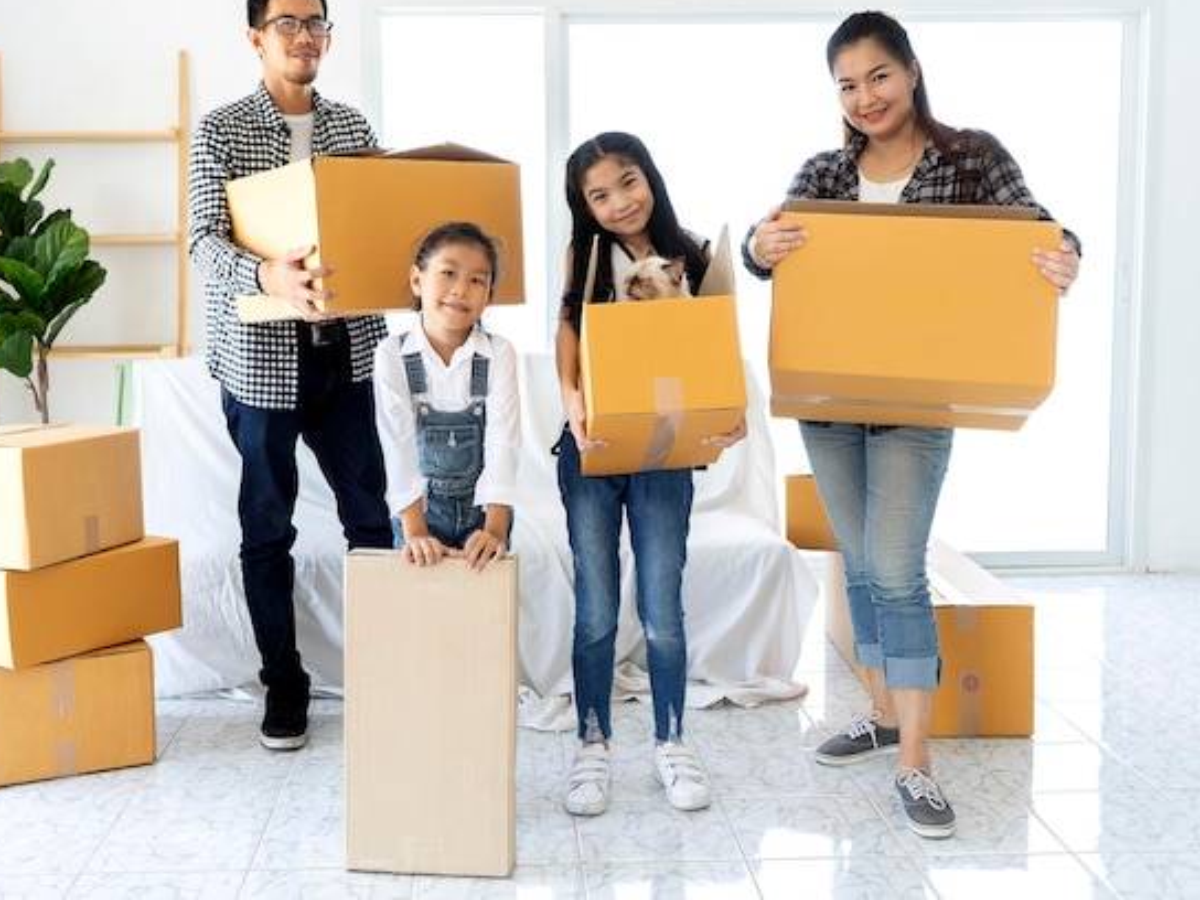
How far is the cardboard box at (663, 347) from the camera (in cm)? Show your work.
Edge pixels: (721, 235), (721, 456)
Actual size: about 33.9 cm
Size in the image = 456 - 235 = 221 px
Focal length: about 1280 px
Depth = focal length * actual size / size in the image = 1280 * 33.9 / 221 = 196.3 cm
